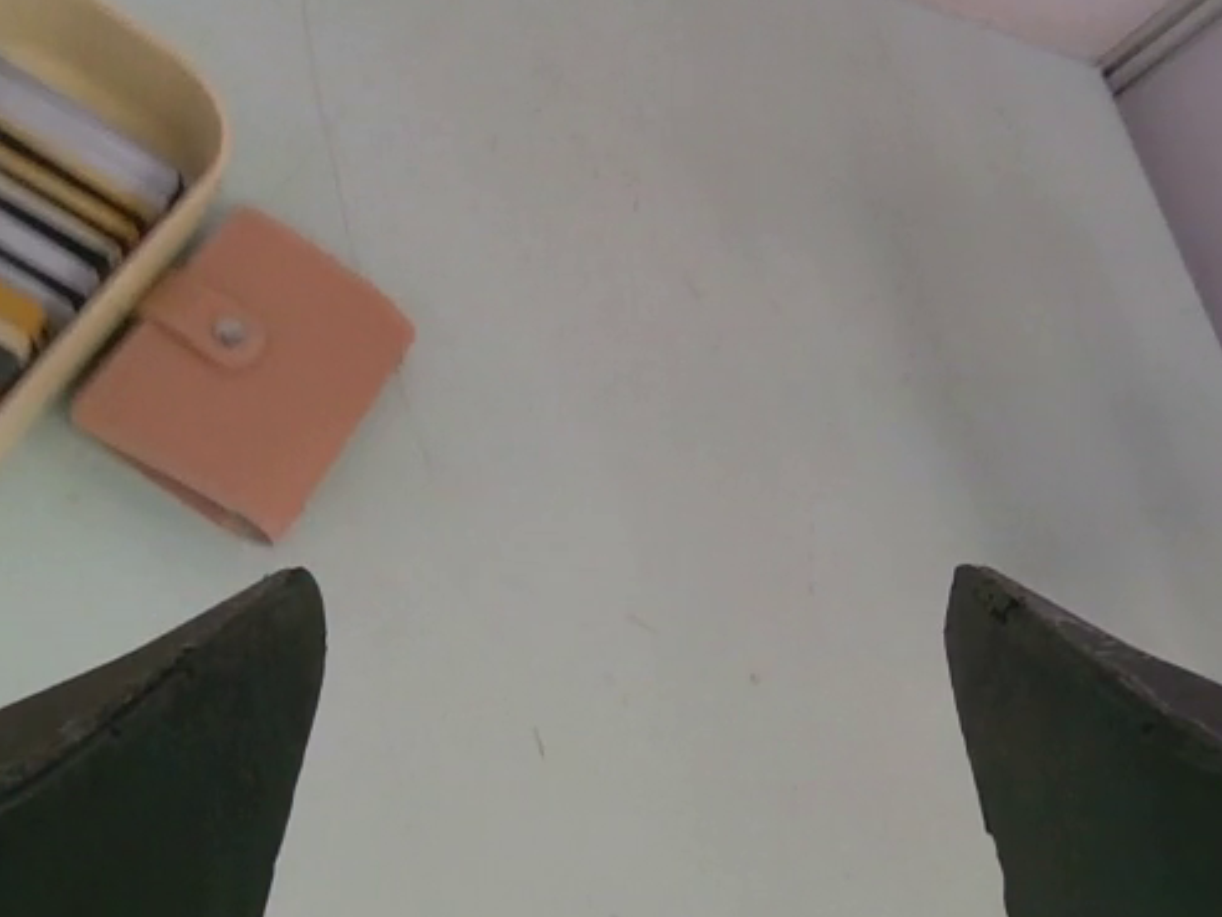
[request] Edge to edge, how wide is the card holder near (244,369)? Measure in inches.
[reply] About 3.1 in.
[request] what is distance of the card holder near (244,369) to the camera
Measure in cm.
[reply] Estimated at 35.5 cm.
